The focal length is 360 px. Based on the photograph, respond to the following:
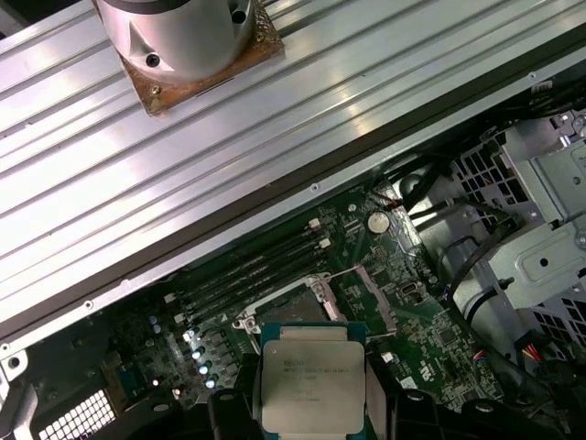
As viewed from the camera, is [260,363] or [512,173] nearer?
[260,363]

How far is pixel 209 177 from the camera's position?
1.216 ft

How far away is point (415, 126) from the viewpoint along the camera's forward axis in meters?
0.20

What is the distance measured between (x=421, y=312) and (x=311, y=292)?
104 millimetres

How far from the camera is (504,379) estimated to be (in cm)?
33.3

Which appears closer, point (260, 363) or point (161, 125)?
point (260, 363)

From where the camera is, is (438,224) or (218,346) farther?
(438,224)

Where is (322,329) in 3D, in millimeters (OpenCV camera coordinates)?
(13, 46, 158)

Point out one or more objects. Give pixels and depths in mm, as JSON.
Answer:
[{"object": "square silver-topped cpu", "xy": [311, 386], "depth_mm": 145}]

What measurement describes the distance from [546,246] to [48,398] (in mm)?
350

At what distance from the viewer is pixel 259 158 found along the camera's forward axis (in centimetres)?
37.1

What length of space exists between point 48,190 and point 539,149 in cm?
45.1

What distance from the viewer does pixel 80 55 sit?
1.259 feet

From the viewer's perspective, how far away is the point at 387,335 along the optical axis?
33.5 centimetres

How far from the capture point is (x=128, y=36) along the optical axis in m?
0.32

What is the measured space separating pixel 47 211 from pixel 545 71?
0.44 meters

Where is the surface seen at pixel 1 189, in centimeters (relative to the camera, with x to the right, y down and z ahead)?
(-30.3, -3.6, 37.1)

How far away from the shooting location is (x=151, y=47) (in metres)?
0.33
